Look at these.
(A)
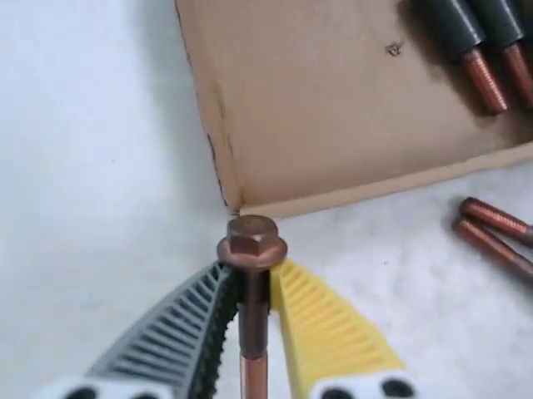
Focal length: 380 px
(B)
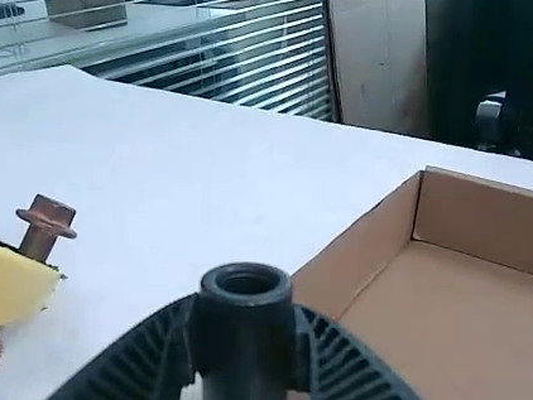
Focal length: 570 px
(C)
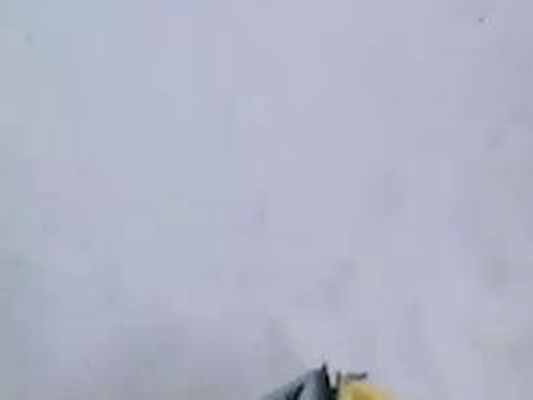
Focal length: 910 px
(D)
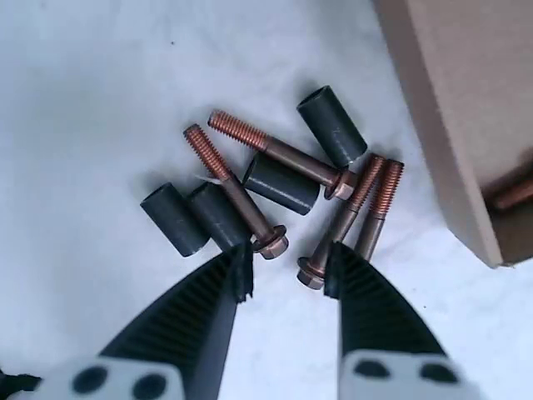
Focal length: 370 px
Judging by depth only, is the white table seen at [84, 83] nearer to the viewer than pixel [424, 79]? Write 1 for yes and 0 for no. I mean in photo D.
0

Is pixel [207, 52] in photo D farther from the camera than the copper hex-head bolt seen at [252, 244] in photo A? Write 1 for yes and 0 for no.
1

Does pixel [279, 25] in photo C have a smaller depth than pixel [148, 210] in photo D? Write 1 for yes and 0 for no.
0

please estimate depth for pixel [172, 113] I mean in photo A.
19.5 cm

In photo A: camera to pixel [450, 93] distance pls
18.7 cm

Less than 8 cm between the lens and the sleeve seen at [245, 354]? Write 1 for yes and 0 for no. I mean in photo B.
0

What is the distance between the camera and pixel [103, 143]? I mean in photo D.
17.8 cm

